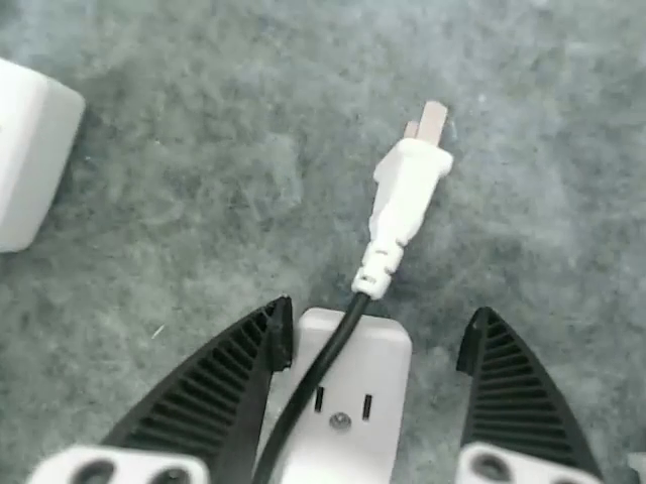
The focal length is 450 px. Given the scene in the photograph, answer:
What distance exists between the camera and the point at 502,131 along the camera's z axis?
0.13m

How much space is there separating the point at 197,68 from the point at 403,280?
0.09 meters

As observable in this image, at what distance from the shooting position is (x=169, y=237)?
13.6 centimetres

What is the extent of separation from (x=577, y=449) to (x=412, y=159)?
0.07m

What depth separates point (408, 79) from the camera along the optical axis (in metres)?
0.13

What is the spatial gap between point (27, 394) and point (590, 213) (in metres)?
0.17

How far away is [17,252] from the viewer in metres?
0.14

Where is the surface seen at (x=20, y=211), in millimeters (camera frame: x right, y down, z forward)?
(-86, -9, 127)

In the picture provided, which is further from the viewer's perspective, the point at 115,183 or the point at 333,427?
the point at 115,183

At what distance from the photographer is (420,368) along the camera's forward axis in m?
0.13

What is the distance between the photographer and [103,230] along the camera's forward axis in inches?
5.40

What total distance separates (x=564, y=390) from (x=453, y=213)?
2.33 inches

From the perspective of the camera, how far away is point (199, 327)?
13.5cm

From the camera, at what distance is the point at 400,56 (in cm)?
13.4

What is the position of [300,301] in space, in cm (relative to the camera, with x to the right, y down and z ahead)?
(-0.9, 1.8, 13.4)

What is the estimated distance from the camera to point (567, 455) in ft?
0.25

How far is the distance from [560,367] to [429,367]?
0.121ft

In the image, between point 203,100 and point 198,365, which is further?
point 203,100

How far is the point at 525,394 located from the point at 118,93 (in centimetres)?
13.6

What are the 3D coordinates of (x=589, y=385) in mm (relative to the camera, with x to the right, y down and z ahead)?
(73, 41, 129)
